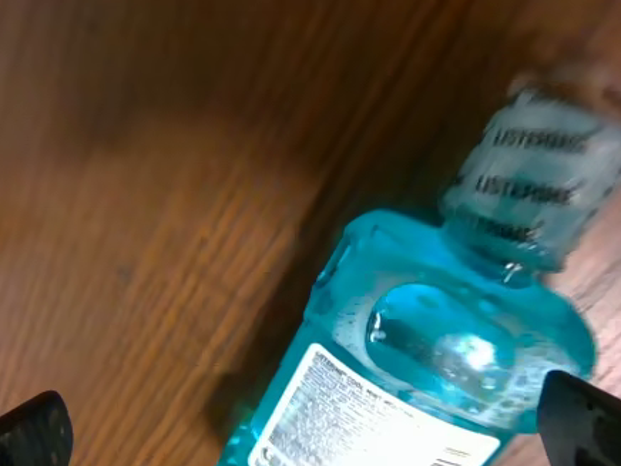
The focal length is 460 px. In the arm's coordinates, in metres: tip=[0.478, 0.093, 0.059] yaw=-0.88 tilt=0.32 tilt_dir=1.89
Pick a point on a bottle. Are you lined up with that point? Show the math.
Bottle: pixel (436, 332)
Going straight down, the gripper lands at: (331, 341)
Offset right in the picture ≈ 0.028 m
Offset up in the picture ≈ 0.008 m
Picture right, in the arm's axes = (cos(yaw), sin(yaw)) = (cos(-0.88), sin(-0.88)) = (0.637, -0.771)
Picture up, in the arm's axes = (-sin(yaw), cos(yaw)) = (0.771, 0.637)
Move = offset right × picture right + offset up × picture up = 0.028 × (0.637, -0.771) + 0.008 × (0.771, 0.637) = (0.024, -0.016) m
Target = tip + move = (0.478, 0.093) + (0.024, -0.016) = (0.502, 0.077) m
Distance to move = √(0.024² + (-0.016)²) = 0.029 m
Lined up (within 0.02 m)? 0.029 ≥ 0.02, so no
